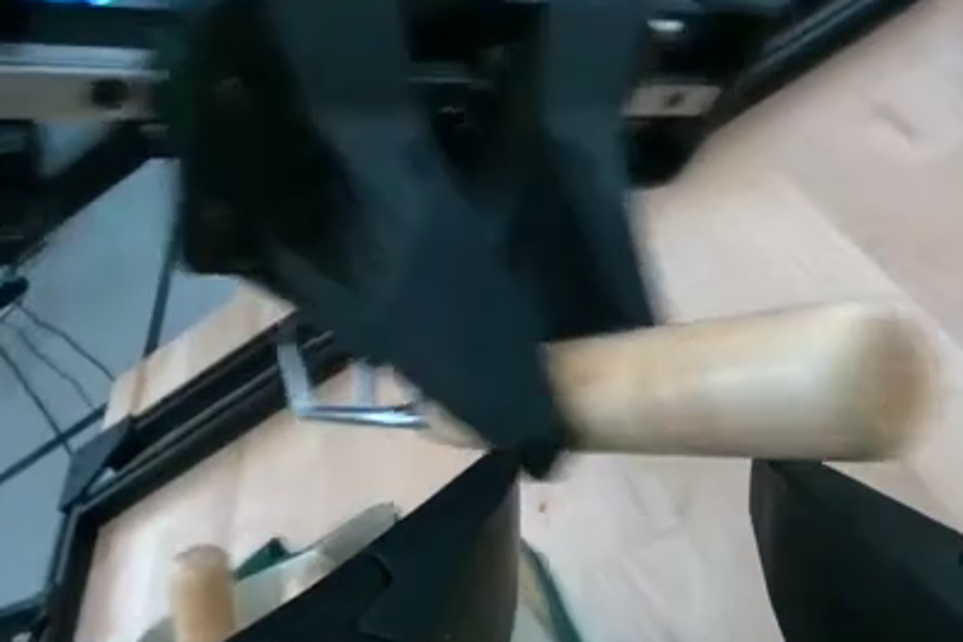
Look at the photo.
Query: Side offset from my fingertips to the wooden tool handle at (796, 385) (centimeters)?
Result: 1 cm to the right or so.
